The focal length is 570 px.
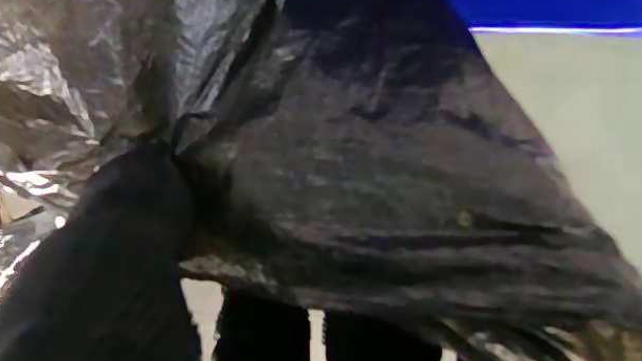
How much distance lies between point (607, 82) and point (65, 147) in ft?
1.712

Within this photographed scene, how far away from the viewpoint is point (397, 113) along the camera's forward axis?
97 mm

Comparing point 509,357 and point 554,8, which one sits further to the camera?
point 554,8

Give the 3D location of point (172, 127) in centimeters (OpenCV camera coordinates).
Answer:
(-2.8, -1.0, 10.3)

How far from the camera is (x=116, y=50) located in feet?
0.345

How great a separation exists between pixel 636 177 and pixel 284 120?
487 millimetres

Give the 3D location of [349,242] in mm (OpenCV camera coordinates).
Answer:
(4, 10, 93)

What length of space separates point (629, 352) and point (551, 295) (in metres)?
0.012

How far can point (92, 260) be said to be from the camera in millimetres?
72

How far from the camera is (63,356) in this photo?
61 millimetres

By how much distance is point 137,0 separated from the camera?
0.106 meters

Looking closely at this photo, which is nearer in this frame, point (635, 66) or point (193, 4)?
point (193, 4)

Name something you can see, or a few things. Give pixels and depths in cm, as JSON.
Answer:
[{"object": "bag", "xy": [316, 132], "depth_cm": 9.7}]

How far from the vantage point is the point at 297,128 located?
0.098 m

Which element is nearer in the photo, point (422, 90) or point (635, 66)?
point (422, 90)

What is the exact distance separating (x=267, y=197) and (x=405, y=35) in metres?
0.037

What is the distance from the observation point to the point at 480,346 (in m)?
0.090

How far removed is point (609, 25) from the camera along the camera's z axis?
0.204 metres
